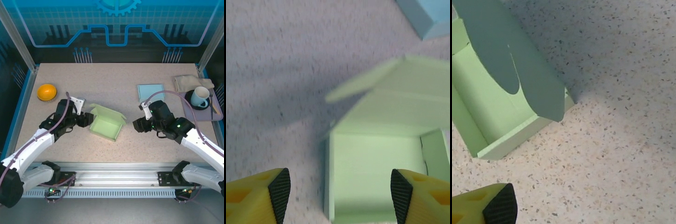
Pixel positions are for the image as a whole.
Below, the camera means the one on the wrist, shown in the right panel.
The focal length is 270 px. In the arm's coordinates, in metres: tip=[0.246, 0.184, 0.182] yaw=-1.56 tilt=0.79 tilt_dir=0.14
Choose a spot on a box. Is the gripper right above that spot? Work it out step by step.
Box: pixel (475, 104)
Where the gripper would land: (620, 191)
Offset right in the image ~ -0.159 m
Offset up in the image ~ 0.094 m
Image right, in the arm's axes = (cos(yaw), sin(yaw)) = (cos(-1.56), sin(-1.56)) = (0.011, -1.000)
Image up, in the arm's axes = (-sin(yaw), cos(yaw)) = (1.000, 0.011)
Move = offset right * image right + offset up * image up = -0.159 * (0.011, -1.000) + 0.094 * (1.000, 0.011) = (0.092, 0.160) m
Goal = tip + move = (0.246, 0.184) + (0.092, 0.160) = (0.338, 0.344) m
Length of the move = sqrt(0.092**2 + 0.160**2) = 0.185 m
Lined up (within 0.02 m)? 0.185 >= 0.02, so no
